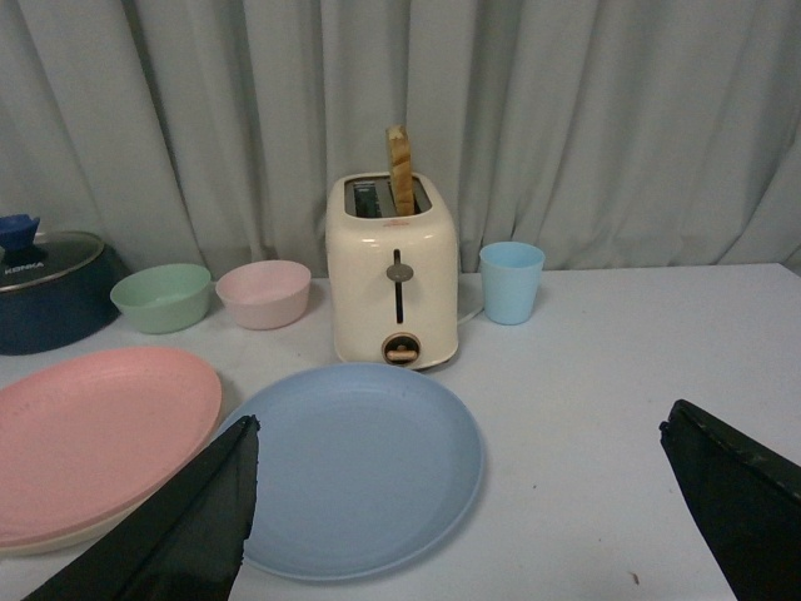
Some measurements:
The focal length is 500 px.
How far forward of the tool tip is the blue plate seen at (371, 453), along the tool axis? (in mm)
~237 mm.

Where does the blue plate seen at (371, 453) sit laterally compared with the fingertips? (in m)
Left: 0.04 m.

